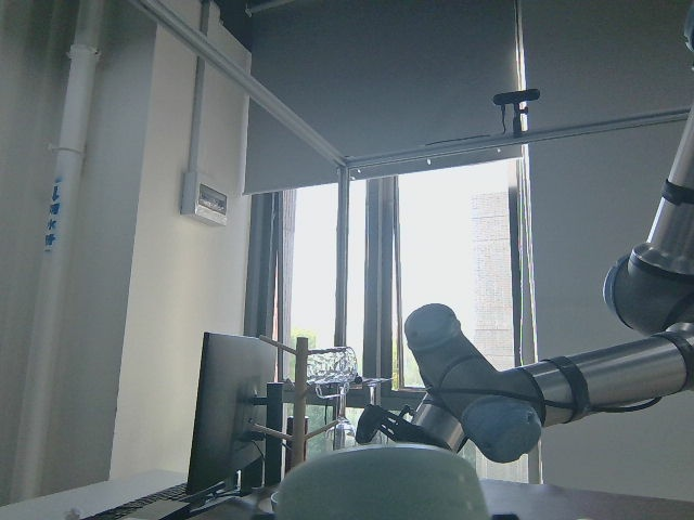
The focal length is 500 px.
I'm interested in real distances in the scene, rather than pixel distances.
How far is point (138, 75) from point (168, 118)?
0.819 ft

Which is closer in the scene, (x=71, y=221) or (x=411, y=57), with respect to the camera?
(x=71, y=221)

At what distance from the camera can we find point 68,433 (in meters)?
2.303

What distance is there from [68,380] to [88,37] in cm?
174.5

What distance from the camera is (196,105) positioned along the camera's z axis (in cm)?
287.3

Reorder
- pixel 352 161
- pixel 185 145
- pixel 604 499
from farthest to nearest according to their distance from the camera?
pixel 185 145
pixel 352 161
pixel 604 499

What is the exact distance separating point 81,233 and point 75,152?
0.411m

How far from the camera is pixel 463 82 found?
2766 mm

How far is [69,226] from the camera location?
2.465m

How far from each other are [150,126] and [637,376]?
2473mm

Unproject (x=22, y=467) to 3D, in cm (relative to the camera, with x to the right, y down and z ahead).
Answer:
(-142.9, 90.0, 220.2)

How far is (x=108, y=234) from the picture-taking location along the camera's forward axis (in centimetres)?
244.2

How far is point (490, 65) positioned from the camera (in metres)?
2.719

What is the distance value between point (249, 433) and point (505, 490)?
627mm

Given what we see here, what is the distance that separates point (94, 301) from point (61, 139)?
0.846 metres

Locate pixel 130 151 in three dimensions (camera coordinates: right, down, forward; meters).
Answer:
(-1.073, -0.554, 2.497)

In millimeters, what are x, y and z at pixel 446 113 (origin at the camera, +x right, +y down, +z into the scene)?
(544, -826, 2779)

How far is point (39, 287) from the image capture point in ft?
7.815

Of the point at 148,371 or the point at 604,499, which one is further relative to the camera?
the point at 148,371

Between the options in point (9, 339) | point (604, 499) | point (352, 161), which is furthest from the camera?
point (9, 339)

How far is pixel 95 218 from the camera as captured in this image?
2493mm

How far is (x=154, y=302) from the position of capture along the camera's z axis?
2.490m

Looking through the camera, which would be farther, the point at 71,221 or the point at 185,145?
the point at 185,145
